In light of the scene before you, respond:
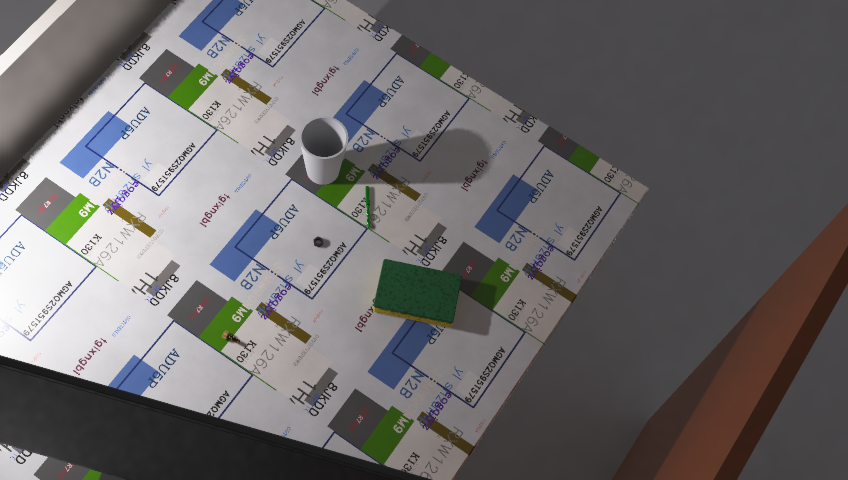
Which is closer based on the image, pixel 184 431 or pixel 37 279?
pixel 184 431

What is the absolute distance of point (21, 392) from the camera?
118.6 centimetres

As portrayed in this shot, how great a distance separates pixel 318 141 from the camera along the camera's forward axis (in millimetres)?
1771

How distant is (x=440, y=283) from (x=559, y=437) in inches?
35.58

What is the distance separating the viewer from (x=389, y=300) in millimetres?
1700

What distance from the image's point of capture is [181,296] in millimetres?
1702

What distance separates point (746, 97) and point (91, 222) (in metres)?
1.716

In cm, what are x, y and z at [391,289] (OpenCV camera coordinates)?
(-4.5, 6.9, 170.7)

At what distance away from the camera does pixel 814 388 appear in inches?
102.65

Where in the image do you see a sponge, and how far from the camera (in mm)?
(417, 293), 1708 mm

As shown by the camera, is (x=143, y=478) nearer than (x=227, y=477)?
No

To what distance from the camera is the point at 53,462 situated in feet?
5.226

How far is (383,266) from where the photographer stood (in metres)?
1.720

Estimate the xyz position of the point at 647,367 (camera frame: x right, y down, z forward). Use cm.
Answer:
(47.1, 26.9, 259.3)

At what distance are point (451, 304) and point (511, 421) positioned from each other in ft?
2.861

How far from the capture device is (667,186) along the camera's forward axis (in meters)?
2.776

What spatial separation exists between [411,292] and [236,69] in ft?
1.476
